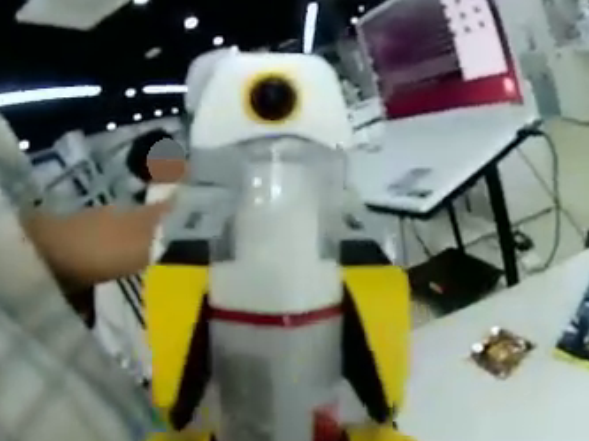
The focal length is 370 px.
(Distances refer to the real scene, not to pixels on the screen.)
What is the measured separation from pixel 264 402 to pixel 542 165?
2.154 metres

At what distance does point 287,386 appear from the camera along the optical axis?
8.1 cm

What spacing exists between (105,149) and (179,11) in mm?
2450

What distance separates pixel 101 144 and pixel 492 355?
573.9 cm

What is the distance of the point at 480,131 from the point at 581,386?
1.089 ft

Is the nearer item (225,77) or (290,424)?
(290,424)

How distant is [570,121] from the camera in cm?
286.1

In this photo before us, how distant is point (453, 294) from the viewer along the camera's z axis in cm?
147.5

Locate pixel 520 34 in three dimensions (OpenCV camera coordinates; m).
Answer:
(2.413, -2.064, 3.071)

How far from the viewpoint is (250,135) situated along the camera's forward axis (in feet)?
0.539

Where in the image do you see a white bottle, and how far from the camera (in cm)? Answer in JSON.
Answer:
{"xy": [276, 355], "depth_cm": 8.1}

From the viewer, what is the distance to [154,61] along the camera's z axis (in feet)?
15.306

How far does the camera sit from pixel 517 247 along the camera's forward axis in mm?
1634

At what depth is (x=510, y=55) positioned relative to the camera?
0.400 metres

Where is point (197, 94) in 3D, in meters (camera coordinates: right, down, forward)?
(-0.049, -0.066, 0.180)

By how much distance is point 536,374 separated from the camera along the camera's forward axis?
28.8 centimetres

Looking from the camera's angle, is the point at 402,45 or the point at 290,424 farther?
the point at 402,45

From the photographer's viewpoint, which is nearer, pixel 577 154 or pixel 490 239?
pixel 490 239
